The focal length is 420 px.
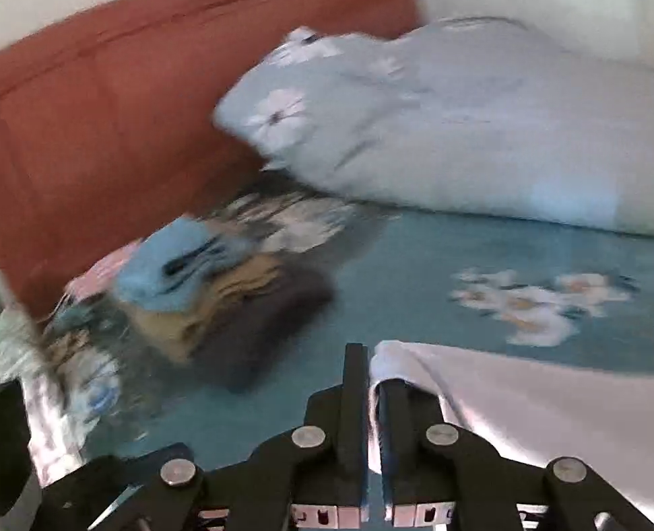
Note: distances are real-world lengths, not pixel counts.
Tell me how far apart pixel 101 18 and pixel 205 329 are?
82.0 centimetres

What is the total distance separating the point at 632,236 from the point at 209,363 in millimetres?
600

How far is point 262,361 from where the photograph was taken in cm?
52.7

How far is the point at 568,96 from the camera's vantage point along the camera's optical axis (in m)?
0.84

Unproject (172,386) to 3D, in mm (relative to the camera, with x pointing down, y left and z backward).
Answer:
(167, 215, -531)

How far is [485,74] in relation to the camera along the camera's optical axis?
998mm

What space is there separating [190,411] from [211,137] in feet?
2.45

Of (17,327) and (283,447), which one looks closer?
(283,447)

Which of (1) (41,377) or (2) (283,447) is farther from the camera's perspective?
(1) (41,377)

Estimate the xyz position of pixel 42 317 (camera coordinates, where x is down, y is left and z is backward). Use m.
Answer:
(0.121, 0.643, -0.772)

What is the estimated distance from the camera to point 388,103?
90.4cm

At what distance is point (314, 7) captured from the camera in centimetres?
117.5

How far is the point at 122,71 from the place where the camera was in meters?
0.82

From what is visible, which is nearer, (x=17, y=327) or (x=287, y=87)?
(x=17, y=327)

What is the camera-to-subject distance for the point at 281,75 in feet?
2.94

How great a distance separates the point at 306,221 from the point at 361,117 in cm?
27.0

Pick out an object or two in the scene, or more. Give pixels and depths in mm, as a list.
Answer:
- garment (623, 439): 267 mm
- bedspread (421, 270): 585 mm

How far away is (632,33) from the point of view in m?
1.12
